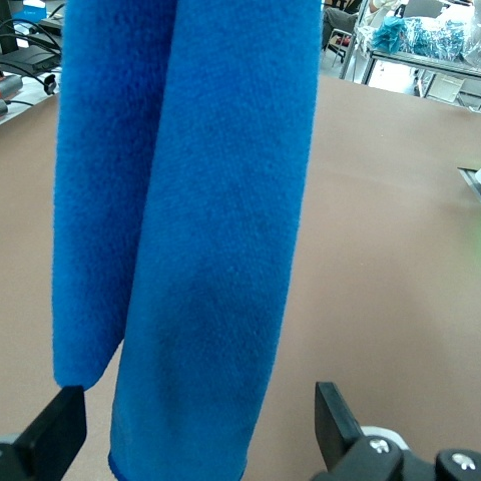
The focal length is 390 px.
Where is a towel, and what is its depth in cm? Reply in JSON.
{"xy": [188, 94], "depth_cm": 10.7}
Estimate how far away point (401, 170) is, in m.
0.86
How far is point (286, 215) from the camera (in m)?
0.11
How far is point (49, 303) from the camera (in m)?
0.41
